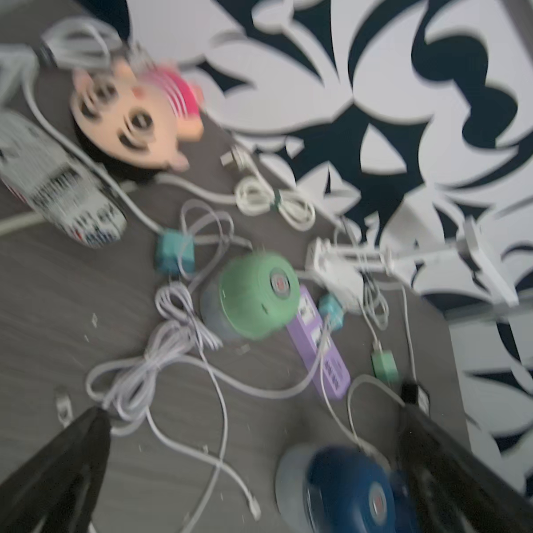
The side-to-side move that centers the gripper on the teal cube adapter at pixel (x=174, y=239) is 8.7 centimetres to the left.
In the gripper's forward direction, the gap from the tips to the teal cube adapter at pixel (x=174, y=239) measures 27.1 centimetres.
To reach the purple plastic power strip, the hand has to go right.
Judging by eye, the purple plastic power strip is 44.3 centimetres from the camera.
